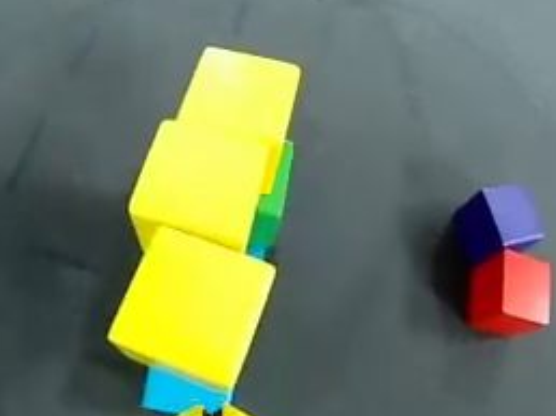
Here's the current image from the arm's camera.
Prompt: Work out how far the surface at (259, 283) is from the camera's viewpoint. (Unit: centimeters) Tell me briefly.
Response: Close to 10 centimeters.

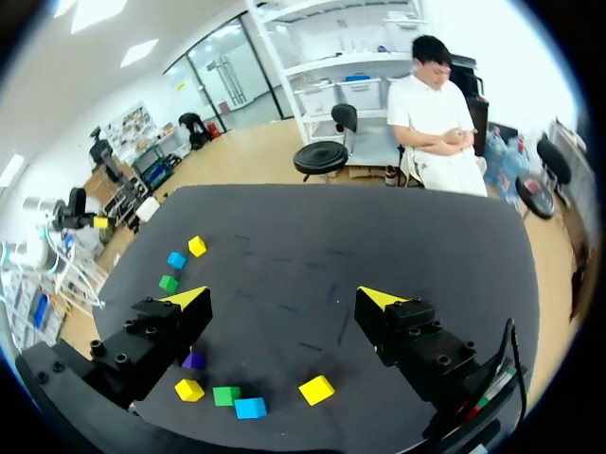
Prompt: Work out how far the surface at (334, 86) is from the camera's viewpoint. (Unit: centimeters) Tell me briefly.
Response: Close to 113 centimeters.

